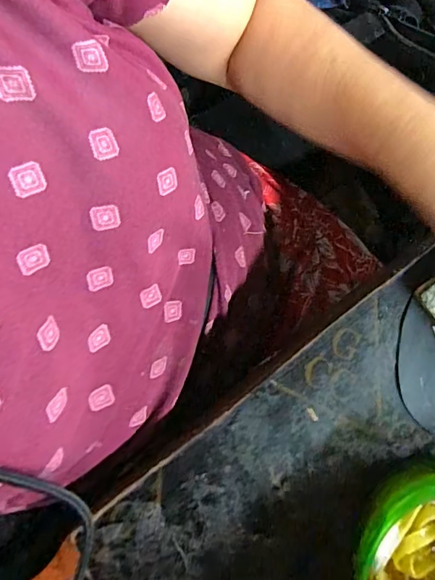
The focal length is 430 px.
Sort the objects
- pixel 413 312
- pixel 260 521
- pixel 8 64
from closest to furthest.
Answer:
pixel 8 64
pixel 413 312
pixel 260 521

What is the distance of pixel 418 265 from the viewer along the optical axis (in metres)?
0.276

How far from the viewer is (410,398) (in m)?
0.285

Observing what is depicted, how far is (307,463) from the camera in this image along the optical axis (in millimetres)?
302

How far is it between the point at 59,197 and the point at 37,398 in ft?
0.315

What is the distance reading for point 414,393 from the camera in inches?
11.18

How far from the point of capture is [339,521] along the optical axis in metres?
0.297

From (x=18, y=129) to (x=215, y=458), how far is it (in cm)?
22.6

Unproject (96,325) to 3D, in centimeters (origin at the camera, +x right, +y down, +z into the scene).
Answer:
(-6.0, 1.0, 27.1)

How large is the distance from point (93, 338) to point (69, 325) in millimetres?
25

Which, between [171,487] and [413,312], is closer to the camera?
[413,312]

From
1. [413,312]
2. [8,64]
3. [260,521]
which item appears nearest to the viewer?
[8,64]

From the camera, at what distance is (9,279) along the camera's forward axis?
8.35 inches

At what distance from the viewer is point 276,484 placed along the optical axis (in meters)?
0.307

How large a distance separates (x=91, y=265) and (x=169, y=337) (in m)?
0.095

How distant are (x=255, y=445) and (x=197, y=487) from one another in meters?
0.041

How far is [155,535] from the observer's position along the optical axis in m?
0.324

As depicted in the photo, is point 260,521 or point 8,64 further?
point 260,521

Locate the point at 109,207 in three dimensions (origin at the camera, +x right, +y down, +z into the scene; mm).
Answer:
(-49, -45, 221)

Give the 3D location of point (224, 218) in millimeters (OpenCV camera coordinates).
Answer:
(10, -67, 373)

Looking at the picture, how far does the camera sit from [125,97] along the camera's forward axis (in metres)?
0.195

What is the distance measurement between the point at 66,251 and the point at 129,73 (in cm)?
9.0

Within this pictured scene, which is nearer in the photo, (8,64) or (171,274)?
(8,64)
